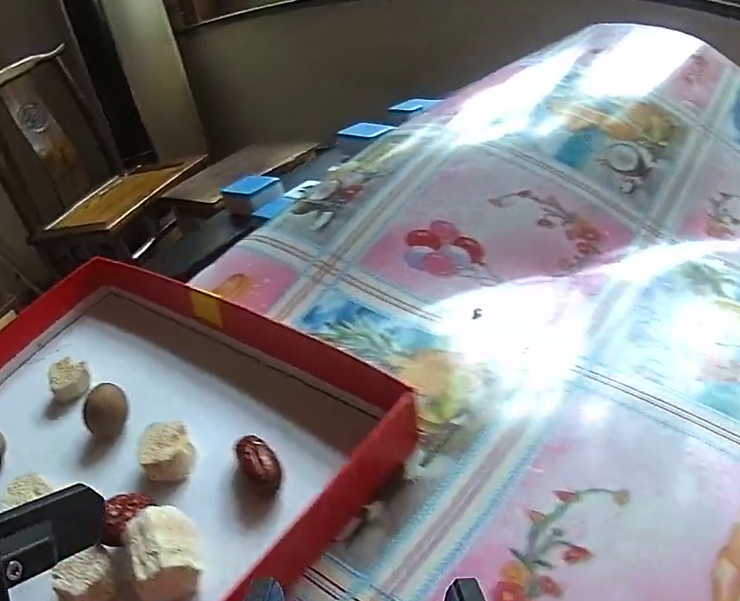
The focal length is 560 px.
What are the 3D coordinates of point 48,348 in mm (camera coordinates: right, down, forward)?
(-210, 20, 327)

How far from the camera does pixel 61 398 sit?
0.272 meters

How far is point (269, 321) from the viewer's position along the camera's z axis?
0.260 m

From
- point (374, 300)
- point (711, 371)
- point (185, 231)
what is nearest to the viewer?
point (711, 371)

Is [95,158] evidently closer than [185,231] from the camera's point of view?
No

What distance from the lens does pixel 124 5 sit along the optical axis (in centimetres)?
153.7

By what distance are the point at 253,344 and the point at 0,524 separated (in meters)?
0.176

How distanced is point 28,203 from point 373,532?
1659 millimetres

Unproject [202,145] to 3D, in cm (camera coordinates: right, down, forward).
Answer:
(-58.8, -59.1, 193.8)

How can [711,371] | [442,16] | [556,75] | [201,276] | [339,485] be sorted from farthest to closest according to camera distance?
[442,16] > [556,75] > [201,276] > [711,371] > [339,485]

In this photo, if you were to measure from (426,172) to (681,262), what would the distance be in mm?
170

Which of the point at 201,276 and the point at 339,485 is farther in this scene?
the point at 201,276

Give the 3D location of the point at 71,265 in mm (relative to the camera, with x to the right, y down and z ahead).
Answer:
(-856, -146, 1483)

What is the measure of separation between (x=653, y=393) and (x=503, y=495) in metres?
0.090

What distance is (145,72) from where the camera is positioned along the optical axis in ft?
5.455

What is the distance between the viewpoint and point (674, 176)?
358mm

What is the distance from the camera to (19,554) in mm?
102

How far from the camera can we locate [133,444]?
0.242 m

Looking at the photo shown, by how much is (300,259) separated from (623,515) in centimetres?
23.1

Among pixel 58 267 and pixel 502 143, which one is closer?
pixel 502 143

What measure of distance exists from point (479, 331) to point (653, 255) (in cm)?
13.3

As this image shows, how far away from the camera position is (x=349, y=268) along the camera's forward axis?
1.085ft

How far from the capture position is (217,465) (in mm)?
225
